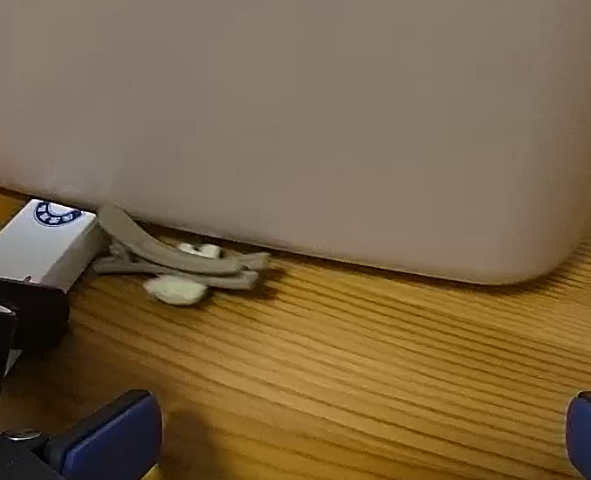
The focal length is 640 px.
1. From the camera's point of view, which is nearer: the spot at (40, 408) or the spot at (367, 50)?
spot at (367, 50)
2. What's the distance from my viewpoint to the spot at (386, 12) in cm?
12.8
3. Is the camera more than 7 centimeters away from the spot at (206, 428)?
yes
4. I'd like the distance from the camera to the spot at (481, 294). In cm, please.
19.5
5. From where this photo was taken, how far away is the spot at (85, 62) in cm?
16.4
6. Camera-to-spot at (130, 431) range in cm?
11.5
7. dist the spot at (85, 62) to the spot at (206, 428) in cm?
10.2
